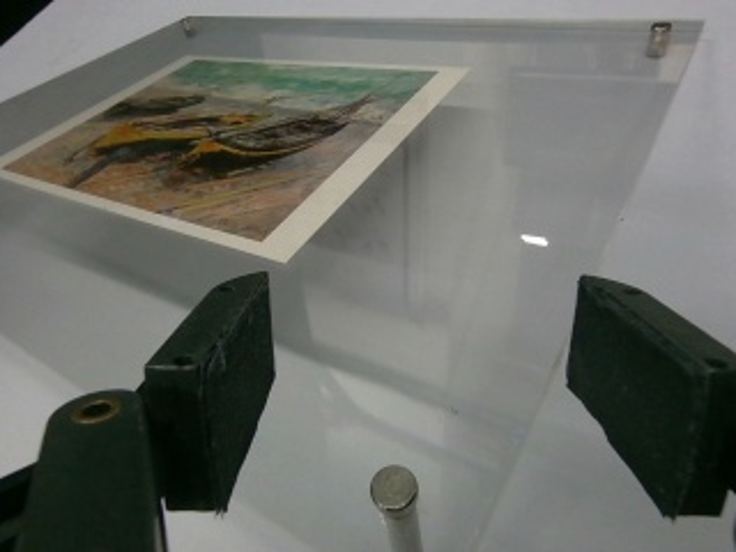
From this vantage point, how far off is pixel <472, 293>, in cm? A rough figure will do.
17cm or so.
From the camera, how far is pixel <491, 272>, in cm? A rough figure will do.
Close to 17cm.
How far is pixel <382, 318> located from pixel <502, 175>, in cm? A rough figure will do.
My estimate is 8cm.
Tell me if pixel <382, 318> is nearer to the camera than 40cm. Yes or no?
Yes.
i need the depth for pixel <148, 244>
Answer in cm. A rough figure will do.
Somewhere near 24cm.
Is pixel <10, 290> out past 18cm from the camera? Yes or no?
Yes.
